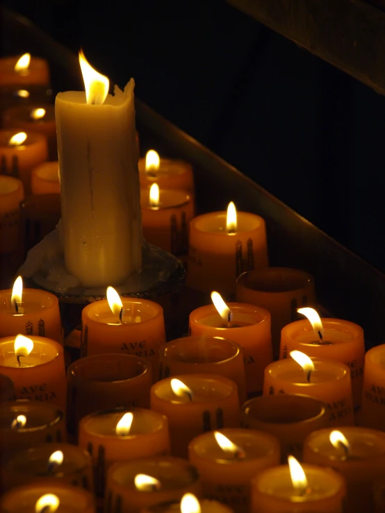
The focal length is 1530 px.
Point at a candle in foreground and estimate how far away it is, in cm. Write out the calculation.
Position in the image: (99, 180)
Endpoints: (83, 55), (103, 284)
Size in the image = sqrt((103 - 83)^2 + (284 - 55)^2) = 230 px
True size: about 16.9 cm
Depth = focal length * true size / size in the image = 1530 * 16.9 / 230 = 112.4 cm
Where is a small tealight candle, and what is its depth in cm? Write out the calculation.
Position in the image: (240, 332)
Endpoints: (211, 293), (267, 364)
Size in the image = sqrt((267 - 211)^2 + (364 - 293)^2) = 90 px
True size: about 6.3 cm
Depth = focal length * true size / size in the image = 1530 * 6.3 / 90 = 107.1 cm
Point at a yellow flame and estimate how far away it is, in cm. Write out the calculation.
Position in the image: (93, 82)
Endpoints: (80, 50), (102, 104)
Size in the image = sqrt((102 - 80)^2 + (104 - 50)^2) = 58 px
True size: about 4.3 cm
Depth = focal length * true size / size in the image = 1530 * 4.3 / 58 = 113.4 cm
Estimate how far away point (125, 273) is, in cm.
115.0
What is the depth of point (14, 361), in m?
1.038
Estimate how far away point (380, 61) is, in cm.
96.3
